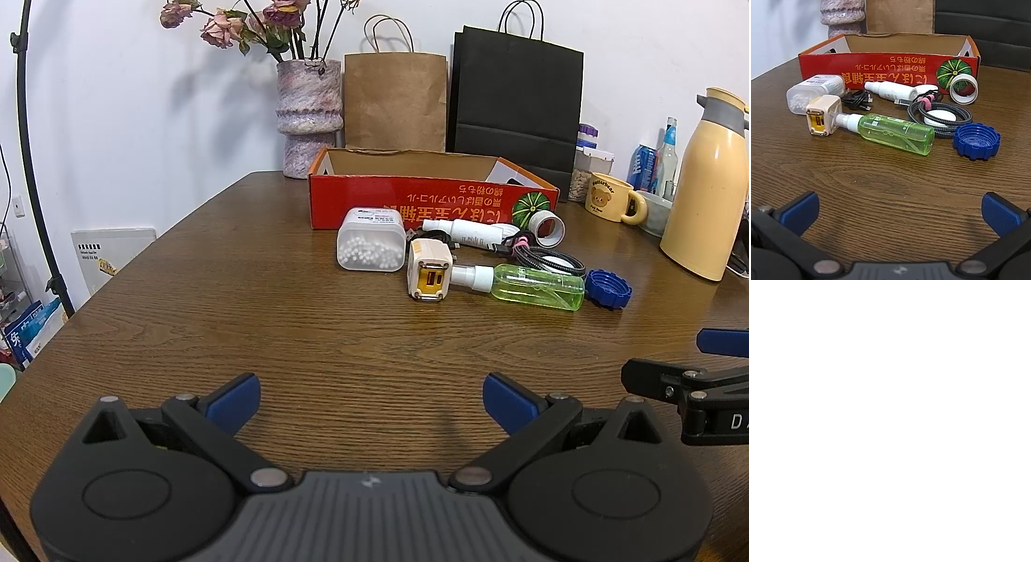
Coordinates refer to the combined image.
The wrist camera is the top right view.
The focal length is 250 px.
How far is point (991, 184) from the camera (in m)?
0.235
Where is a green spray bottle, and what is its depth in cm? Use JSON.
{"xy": [897, 133], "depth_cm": 27.2}
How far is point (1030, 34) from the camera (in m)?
0.516
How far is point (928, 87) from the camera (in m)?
0.401
